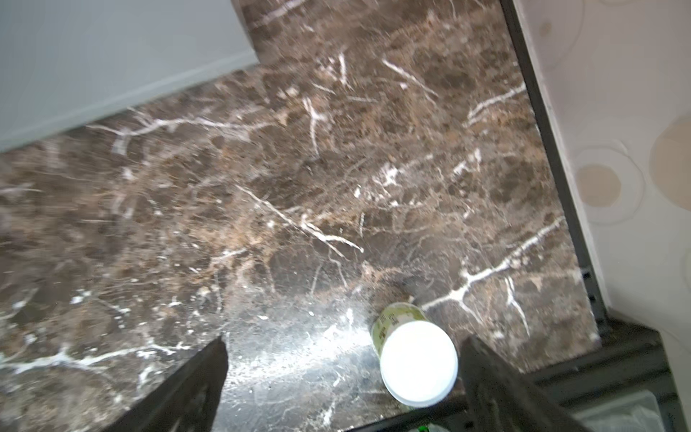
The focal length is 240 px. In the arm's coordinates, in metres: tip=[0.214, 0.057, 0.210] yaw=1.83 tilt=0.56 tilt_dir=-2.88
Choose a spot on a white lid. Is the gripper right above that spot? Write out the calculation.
White lid: pixel (415, 359)
Going straight down, the gripper lands at: (343, 274)
Gap right in the picture ≈ 0.070 m
Gap up in the picture ≈ -0.068 m
Picture right, in the arm's axes = (cos(yaw), sin(yaw)) = (cos(1.83), sin(1.83)) = (-0.256, 0.967)
Picture up, in the arm's axes = (-sin(yaw), cos(yaw)) = (-0.967, -0.256)
Move = gap right × picture right + gap up × picture up = 0.070 × (-0.256, 0.967) + (-0.068) × (-0.967, -0.256) = (0.048, 0.085) m
Target = tip + move = (0.214, 0.057) + (0.048, 0.085) = (0.262, 0.142) m
Distance to move = √(0.048² + 0.085²) = 0.098 m
Lined up (within 0.02 m)? 0.098 ≥ 0.02, so no
